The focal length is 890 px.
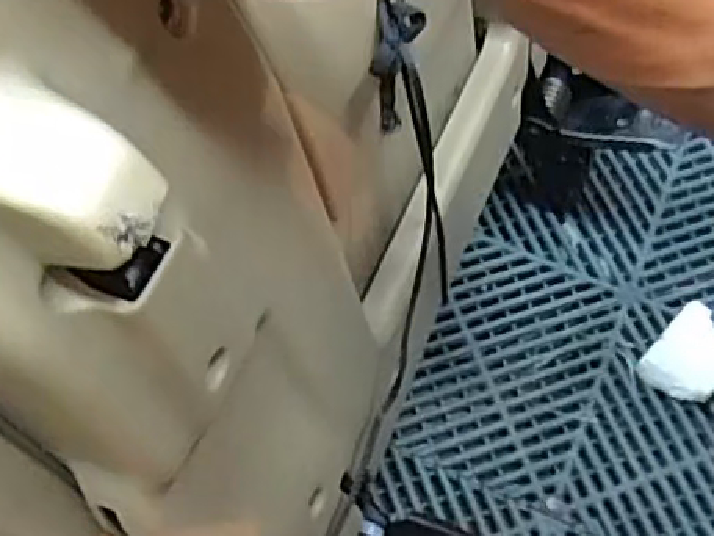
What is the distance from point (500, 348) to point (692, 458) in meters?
0.164

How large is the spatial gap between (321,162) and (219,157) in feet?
0.364

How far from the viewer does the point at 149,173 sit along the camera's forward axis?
0.231m

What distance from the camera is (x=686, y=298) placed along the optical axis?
2.412 ft

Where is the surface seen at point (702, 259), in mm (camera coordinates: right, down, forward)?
(292, -7, 752)

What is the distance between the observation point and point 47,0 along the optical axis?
238mm

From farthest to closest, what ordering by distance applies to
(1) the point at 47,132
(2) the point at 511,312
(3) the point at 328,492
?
(2) the point at 511,312 > (3) the point at 328,492 > (1) the point at 47,132

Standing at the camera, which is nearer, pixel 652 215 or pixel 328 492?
pixel 328 492

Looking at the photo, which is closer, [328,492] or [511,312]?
[328,492]

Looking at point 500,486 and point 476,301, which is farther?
point 476,301

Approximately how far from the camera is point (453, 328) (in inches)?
28.22

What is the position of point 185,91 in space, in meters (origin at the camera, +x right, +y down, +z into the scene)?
(-0.054, -0.056, 0.281)

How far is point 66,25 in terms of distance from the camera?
0.244 metres

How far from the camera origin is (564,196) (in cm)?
78.1

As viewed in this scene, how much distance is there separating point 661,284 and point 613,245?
0.052 m

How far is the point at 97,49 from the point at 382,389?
0.945ft

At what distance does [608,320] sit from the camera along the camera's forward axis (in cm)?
72.3

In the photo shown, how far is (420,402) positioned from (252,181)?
0.405 m

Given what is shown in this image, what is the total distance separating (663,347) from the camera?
0.697 metres

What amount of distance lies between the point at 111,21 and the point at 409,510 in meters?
0.475

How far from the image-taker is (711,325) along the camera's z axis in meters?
0.706

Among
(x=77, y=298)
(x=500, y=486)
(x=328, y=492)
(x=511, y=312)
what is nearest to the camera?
(x=77, y=298)

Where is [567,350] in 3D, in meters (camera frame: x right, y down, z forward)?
(0.168, 0.066, 0.710)
